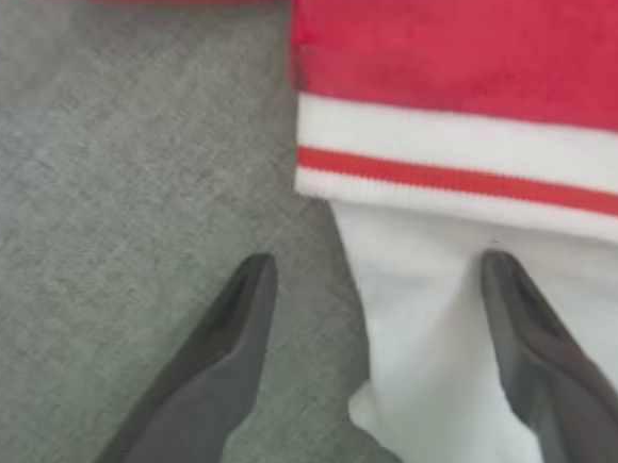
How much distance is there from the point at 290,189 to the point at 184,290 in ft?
0.097

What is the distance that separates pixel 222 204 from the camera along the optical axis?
0.107 metres

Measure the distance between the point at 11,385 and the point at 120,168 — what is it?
0.049 meters

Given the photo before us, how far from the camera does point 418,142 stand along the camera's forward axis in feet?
0.273

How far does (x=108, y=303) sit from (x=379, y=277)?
0.179 ft

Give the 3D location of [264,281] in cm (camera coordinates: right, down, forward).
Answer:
(-0.8, 0.9, 9.7)

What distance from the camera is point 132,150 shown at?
10.6 centimetres

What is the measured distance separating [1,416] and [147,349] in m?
0.032

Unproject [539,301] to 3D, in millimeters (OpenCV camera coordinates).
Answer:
(38, 12, 83)

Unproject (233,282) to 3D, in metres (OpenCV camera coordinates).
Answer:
(-0.014, 0.009, 0.097)

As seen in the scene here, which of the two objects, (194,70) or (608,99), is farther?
(194,70)

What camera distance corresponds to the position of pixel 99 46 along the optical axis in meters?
0.105

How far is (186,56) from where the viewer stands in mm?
105

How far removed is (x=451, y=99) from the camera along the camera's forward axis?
3.21 inches

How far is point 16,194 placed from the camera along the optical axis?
0.349 ft

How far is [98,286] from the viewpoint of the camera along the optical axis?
10.8 cm

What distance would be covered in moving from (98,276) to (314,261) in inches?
1.70

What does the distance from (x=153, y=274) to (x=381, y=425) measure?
0.057 meters

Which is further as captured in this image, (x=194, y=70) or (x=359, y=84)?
(x=194, y=70)

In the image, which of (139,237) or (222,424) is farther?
(139,237)

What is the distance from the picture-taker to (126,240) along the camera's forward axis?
0.107 m
